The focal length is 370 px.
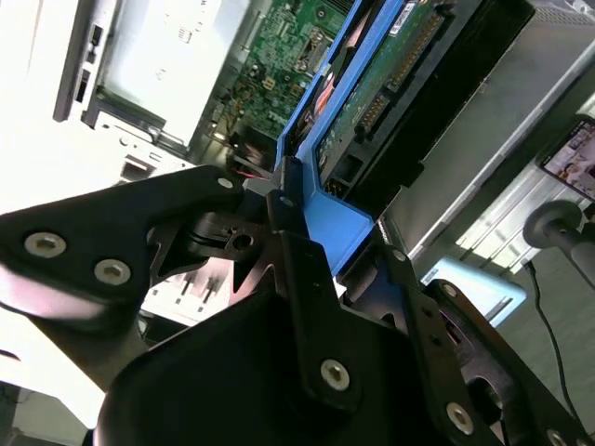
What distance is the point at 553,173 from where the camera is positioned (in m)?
0.487

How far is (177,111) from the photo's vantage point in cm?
29.8

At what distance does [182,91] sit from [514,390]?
0.285 m

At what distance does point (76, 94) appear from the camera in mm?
279

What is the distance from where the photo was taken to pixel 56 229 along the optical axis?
0.070m

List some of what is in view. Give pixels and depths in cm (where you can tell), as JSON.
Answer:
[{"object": "bare circuit board", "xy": [381, 92]}, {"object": "blue rail", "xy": [339, 238], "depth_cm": 13.1}]

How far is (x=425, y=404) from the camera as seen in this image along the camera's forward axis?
7.0 centimetres

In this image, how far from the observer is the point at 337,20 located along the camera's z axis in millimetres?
388

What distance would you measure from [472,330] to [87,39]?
29.9cm

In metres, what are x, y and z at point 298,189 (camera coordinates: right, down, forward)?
(0.001, -0.012, 0.136)

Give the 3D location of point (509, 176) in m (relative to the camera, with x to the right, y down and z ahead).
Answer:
(0.183, -0.039, 0.313)

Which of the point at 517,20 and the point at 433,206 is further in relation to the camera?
the point at 433,206

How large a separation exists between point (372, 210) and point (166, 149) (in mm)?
224

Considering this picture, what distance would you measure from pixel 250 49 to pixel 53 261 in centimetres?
39.2

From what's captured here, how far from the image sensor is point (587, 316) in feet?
5.835

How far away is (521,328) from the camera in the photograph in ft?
5.957

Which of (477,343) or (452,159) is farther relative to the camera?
(452,159)

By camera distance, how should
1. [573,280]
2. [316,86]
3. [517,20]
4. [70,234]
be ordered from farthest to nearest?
[573,280], [316,86], [517,20], [70,234]
